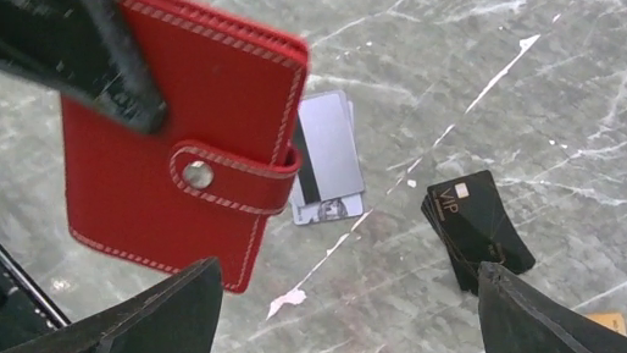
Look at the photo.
[request] Which side edge of the image, right or left, would the black card @ x=461, y=208 reach first if pushed sideways along the shortest route out?
A) left
B) right
[reply] B)
[request] After a pan to centre the black card @ x=461, y=208 that goes twice as far as needed, on which side of centre does the black card @ x=461, y=208 end up, left or right?
A) right
B) left
[reply] B)
